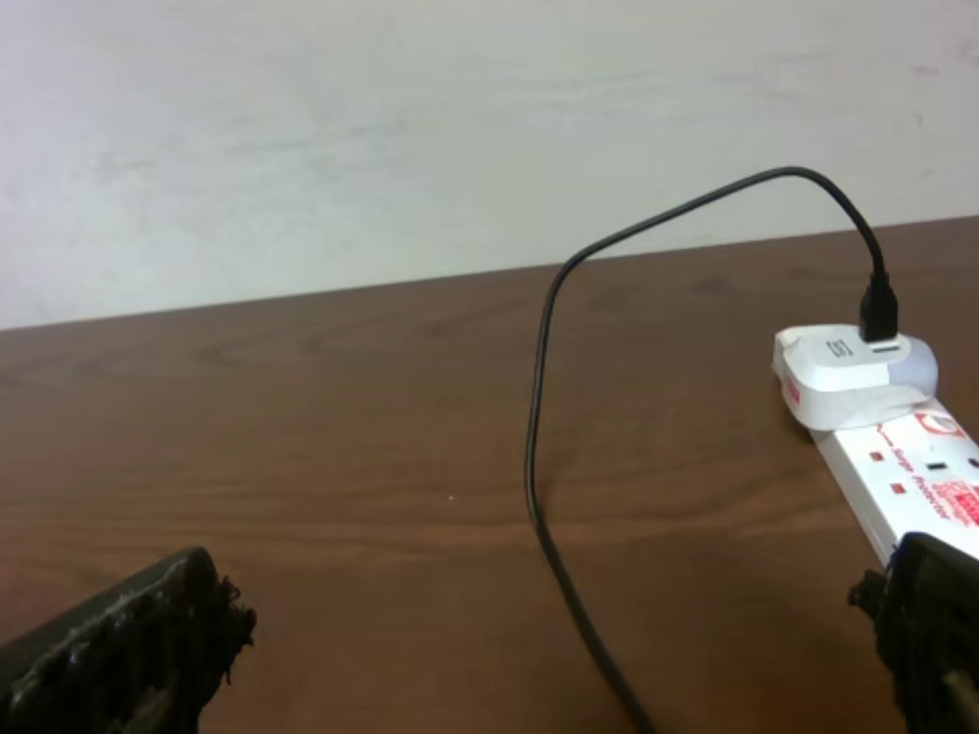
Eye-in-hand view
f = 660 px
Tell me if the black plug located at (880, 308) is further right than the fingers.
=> yep
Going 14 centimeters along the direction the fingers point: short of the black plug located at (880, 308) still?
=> yep
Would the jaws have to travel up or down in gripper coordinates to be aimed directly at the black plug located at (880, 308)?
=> down
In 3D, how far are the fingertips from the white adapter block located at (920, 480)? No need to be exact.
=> 27 centimeters
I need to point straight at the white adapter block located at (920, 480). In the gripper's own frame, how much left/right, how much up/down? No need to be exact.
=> 17 centimeters to the right, then 10 centimeters down
